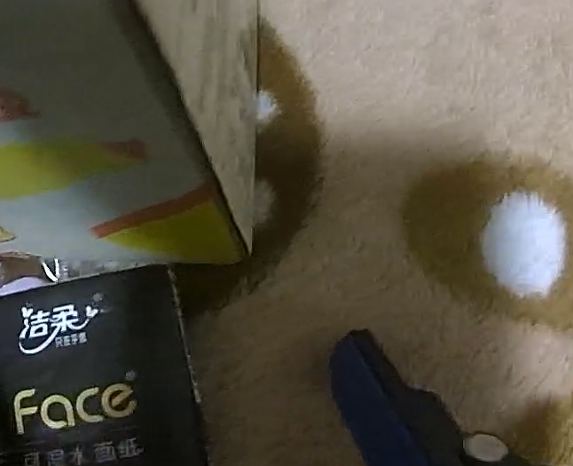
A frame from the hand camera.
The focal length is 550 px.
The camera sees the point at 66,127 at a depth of 6.9 cm.
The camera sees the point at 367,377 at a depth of 10.0 cm.
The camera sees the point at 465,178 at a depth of 14.1 cm.
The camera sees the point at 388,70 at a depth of 15.3 cm.
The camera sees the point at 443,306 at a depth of 13.1 cm.
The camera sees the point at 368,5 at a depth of 16.2 cm.
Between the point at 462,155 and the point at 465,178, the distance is 0.7 cm.
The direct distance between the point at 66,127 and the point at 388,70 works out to 10.8 cm.
